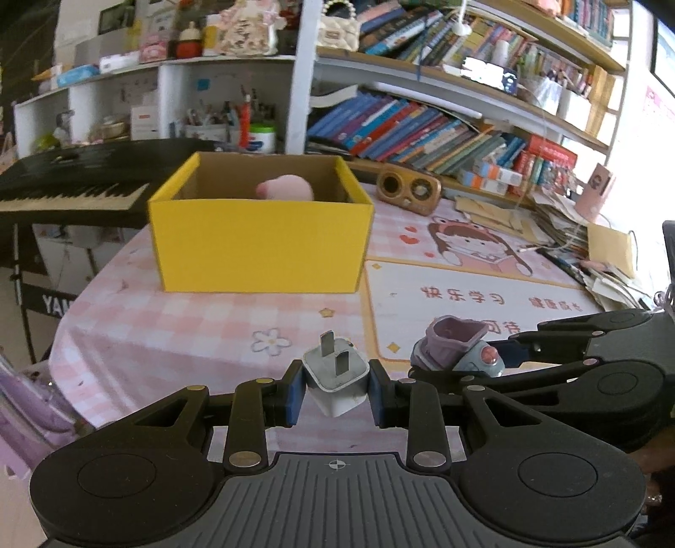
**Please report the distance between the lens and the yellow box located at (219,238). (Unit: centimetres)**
30.5

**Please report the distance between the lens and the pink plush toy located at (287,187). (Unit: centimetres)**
39.6

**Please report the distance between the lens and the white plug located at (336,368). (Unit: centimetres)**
13.1

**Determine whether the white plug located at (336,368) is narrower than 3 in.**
Yep

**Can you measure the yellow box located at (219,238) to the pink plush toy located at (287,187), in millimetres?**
134

